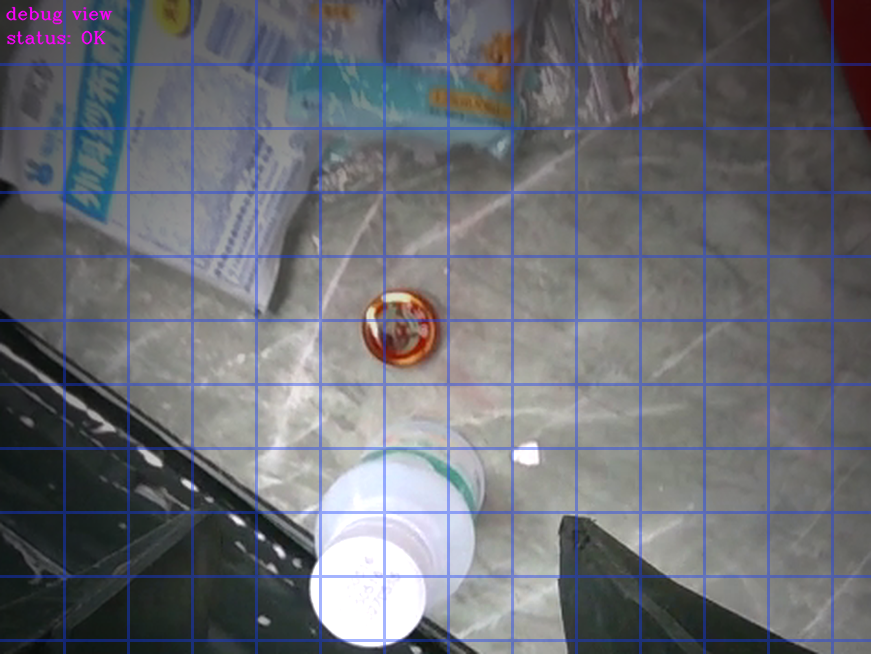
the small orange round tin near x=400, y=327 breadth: 0.026 m
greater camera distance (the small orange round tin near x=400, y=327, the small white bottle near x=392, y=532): The small orange round tin
